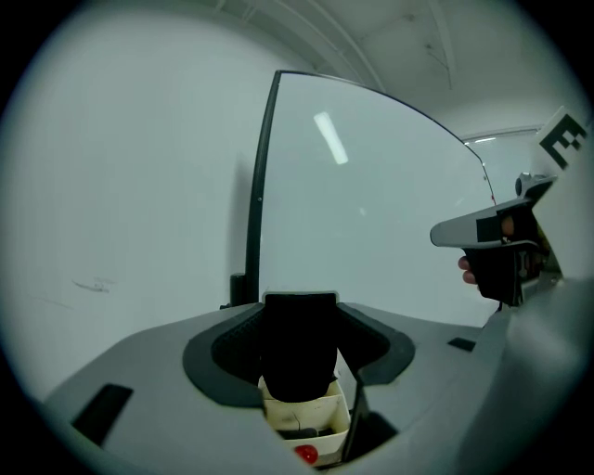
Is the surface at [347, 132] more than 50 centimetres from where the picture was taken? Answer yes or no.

No

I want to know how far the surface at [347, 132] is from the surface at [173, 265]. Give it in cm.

~43.8 centimetres

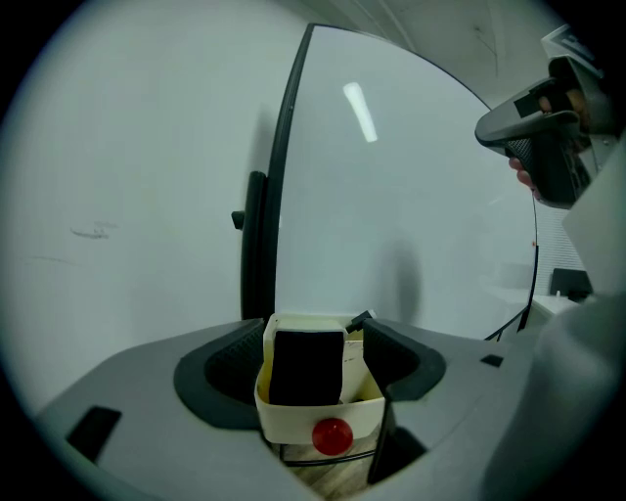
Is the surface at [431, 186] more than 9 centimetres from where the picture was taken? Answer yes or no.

Yes

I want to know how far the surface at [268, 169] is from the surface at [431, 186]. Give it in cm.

~24.7 centimetres

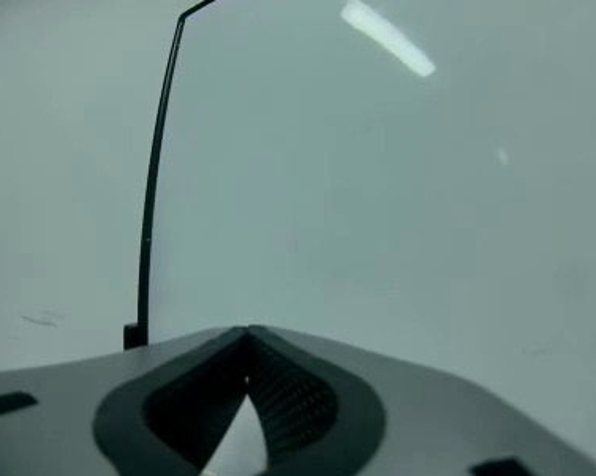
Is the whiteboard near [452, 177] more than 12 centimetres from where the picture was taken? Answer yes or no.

Yes

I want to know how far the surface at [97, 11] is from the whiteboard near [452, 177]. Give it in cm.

~107.5 centimetres

